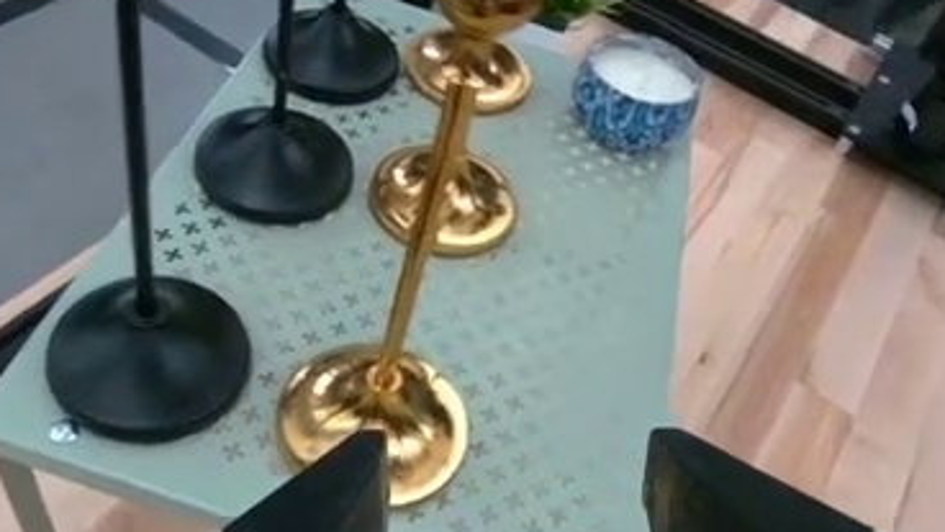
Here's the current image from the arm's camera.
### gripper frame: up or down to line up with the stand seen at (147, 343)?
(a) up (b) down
b

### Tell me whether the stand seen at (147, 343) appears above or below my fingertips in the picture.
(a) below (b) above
b

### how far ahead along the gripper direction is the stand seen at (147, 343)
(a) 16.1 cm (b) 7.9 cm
a

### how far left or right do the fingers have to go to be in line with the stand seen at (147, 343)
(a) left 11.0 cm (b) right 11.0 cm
a

